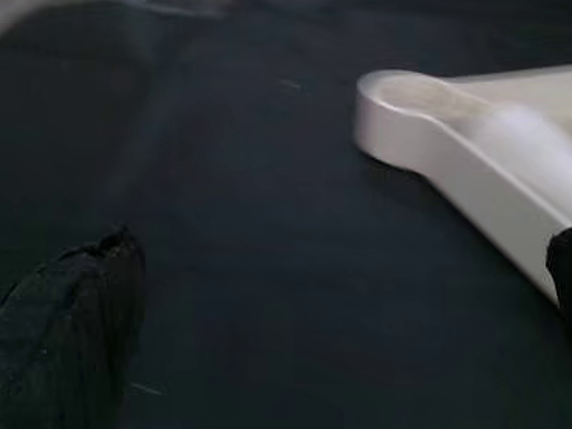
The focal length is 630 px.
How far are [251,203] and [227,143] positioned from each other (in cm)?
5.9

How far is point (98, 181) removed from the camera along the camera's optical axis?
30.9cm

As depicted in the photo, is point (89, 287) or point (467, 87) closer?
point (89, 287)

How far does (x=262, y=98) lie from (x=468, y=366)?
0.738 feet

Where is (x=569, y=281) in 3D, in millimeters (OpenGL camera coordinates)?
(43, -10, -96)

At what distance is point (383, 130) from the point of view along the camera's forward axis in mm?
333

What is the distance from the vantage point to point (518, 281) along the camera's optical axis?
0.883ft

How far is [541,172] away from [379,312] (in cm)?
10.3

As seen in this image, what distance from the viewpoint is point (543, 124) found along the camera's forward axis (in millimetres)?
304

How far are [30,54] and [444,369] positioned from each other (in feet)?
1.14

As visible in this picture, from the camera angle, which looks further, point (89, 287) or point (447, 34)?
point (447, 34)

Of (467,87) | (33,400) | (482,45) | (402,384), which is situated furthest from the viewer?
(482,45)

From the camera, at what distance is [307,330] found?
0.783 feet

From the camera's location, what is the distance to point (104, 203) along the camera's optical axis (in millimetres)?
295

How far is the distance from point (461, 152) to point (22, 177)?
215mm

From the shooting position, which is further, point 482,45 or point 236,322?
point 482,45

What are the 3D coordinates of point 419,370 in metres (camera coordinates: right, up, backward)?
(0.048, -0.056, -0.226)

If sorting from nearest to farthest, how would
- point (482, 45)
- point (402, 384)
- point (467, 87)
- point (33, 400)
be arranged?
point (33, 400), point (402, 384), point (467, 87), point (482, 45)

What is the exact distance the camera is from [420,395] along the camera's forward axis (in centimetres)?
21.6

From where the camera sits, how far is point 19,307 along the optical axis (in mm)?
77

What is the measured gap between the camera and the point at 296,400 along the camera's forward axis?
0.696 ft

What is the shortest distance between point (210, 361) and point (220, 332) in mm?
14

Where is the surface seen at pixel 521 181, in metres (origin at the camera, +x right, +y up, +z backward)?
(0.105, 0.015, -0.279)
